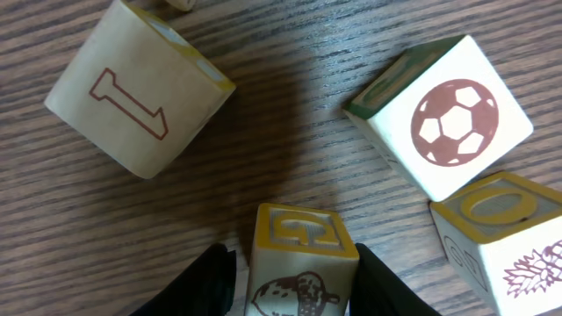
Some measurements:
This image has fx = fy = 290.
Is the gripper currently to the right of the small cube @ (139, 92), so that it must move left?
yes
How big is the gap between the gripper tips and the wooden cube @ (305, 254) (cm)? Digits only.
2.1
